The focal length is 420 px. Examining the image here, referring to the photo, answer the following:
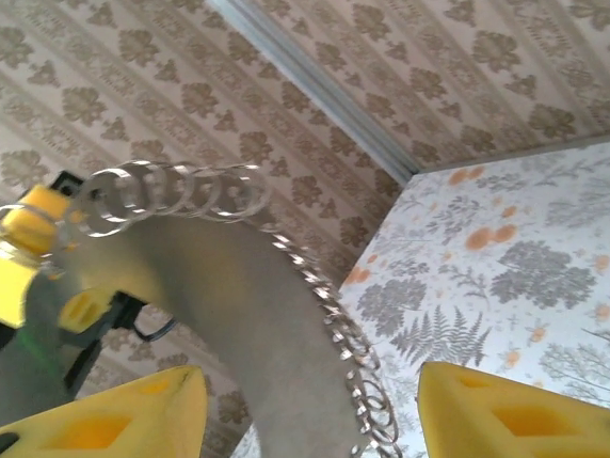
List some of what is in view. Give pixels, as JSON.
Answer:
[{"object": "chain", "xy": [362, 390]}]

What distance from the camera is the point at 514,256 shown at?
0.515 meters

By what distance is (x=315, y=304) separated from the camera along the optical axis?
0.164m

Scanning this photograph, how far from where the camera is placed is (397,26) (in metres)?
0.614

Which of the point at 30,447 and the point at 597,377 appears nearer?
the point at 30,447

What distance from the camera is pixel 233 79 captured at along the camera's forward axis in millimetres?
796

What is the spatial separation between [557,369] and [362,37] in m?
0.553

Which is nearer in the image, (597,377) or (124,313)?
(124,313)

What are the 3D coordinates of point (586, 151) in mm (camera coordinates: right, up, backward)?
(365, 101, -532)

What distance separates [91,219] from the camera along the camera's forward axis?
0.486 feet

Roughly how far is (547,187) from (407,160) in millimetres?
385

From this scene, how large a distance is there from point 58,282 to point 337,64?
729 mm

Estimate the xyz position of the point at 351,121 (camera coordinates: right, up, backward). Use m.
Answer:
(0.097, 0.226, -0.870)

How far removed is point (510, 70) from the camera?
0.561 metres

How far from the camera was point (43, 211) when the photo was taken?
146mm

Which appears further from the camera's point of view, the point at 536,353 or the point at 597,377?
the point at 536,353

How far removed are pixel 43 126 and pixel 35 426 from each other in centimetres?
75.3

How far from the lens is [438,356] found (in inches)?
20.06
